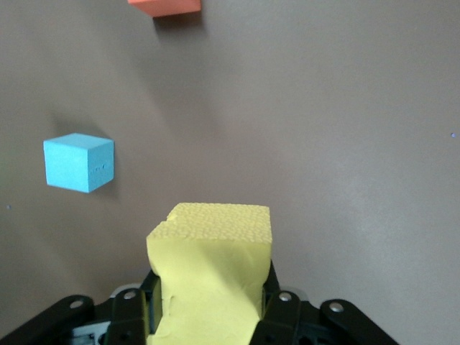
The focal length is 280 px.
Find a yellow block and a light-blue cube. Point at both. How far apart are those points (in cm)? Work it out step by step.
Yellow block: at (210, 253), depth ~ 12.6 cm
Light-blue cube: at (79, 159), depth ~ 34.4 cm
Offset in the image plane ~ 18.8 cm
Depth offset = 34.4 - 12.6 = 21.8 cm
Straight-line distance = sqrt(offset in the image plane**2 + depth offset**2) = sqrt(18.8**2 + 21.8**2) = 28.8 cm
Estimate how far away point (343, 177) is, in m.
0.36
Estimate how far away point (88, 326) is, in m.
0.10
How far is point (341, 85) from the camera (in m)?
0.33
